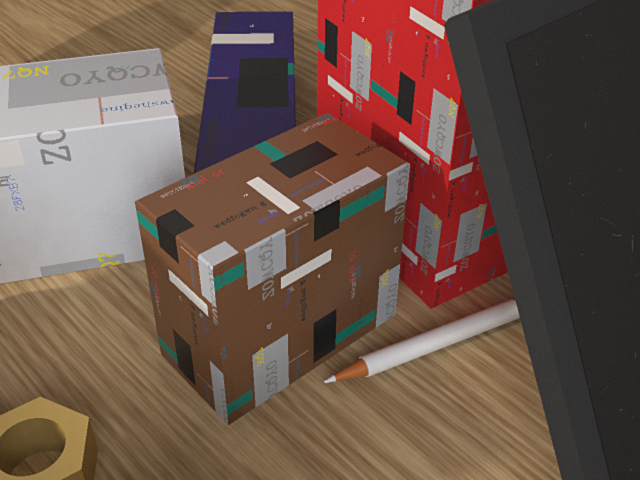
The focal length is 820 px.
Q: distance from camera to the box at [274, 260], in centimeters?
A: I'd say 28.9 cm.
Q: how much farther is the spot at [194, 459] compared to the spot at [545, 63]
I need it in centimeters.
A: Just about 12.1 cm.
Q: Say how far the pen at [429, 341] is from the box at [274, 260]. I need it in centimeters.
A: 9.3 cm
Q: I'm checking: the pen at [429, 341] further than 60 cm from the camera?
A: No.
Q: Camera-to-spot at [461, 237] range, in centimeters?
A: Somewhere near 35.4 cm.
